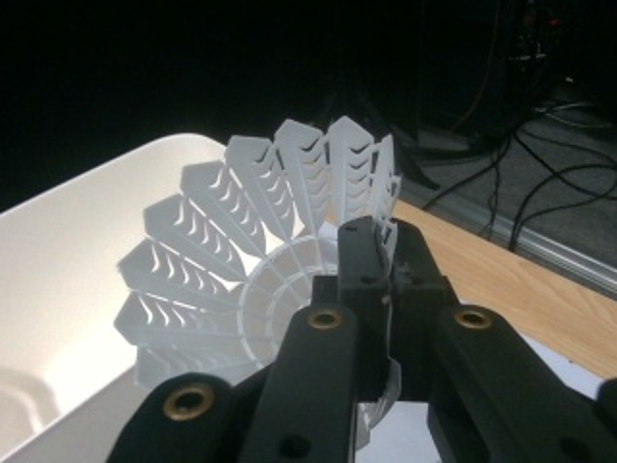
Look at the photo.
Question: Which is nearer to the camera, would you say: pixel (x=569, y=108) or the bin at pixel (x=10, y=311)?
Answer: bin at pixel (x=10, y=311)

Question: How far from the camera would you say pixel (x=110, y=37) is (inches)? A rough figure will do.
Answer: 42

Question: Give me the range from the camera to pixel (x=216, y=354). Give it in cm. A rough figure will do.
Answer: 15

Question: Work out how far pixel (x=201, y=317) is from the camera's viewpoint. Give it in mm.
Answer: 153

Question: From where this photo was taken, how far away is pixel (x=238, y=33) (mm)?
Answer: 1286

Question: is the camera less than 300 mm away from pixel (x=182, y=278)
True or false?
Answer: True.

